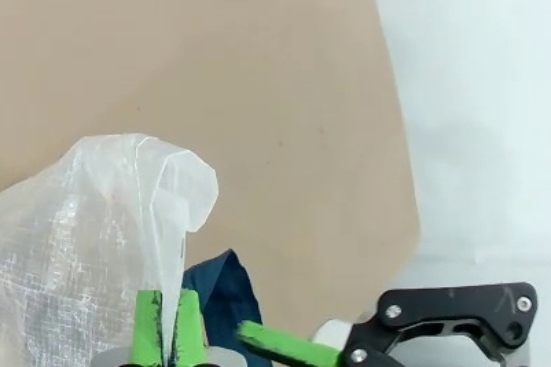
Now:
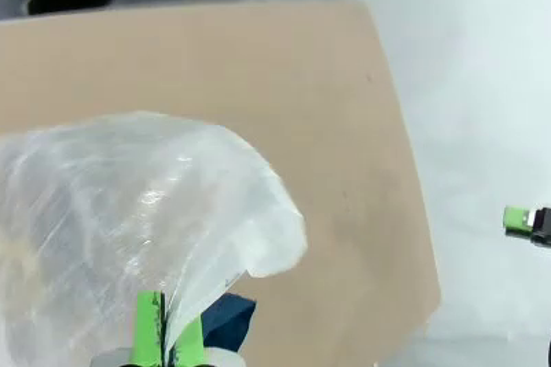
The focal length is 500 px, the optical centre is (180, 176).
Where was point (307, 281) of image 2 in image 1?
[277, 241]
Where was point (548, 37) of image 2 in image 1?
out of view
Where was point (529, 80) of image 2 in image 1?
out of view
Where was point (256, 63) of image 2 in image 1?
out of view
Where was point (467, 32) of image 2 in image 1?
out of view
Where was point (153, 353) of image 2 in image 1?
on the gripper
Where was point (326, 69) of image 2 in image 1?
out of view
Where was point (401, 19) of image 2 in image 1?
out of view
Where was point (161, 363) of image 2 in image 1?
on the gripper
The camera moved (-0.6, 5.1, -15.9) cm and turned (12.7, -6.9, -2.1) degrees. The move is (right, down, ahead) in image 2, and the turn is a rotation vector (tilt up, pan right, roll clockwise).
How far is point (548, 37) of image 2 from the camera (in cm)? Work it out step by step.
In image 1: out of view, so can't triangulate
Depth ~ 96.4 cm
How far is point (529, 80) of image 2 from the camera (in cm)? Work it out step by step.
In image 1: out of view, so can't triangulate
Depth ~ 103.5 cm
